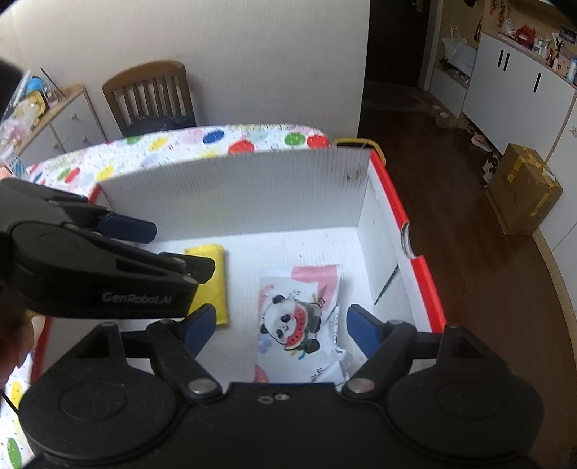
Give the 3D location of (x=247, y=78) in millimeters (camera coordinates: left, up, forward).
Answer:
(153, 712, 980)

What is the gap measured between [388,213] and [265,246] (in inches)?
5.75

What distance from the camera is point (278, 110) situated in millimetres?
1117

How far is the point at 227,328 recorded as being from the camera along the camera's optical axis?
0.806 ft

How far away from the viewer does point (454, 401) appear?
0.044m

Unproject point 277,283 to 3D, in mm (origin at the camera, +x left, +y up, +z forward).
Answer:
(5, -33, 237)

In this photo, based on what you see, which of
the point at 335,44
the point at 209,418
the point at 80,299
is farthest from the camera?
the point at 335,44

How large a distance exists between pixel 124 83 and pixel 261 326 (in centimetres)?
124.1

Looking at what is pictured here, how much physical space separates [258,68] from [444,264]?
120.5 cm

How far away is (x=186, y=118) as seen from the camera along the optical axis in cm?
98.3

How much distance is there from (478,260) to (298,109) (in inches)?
45.34

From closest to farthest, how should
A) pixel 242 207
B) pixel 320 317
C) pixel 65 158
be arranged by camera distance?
pixel 320 317 < pixel 242 207 < pixel 65 158

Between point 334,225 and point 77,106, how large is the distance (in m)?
1.304

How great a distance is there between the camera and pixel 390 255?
0.201 metres

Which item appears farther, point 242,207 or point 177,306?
point 242,207

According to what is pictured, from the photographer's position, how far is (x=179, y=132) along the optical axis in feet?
1.519

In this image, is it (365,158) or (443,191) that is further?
(443,191)

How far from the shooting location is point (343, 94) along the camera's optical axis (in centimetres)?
104.7

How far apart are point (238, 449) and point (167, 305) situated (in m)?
0.089

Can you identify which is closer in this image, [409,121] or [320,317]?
[320,317]

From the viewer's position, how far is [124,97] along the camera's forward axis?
37.35 inches

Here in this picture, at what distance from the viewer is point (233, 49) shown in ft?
2.838

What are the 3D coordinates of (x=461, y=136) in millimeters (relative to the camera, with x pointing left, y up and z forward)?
(-1516, 930, 1783)
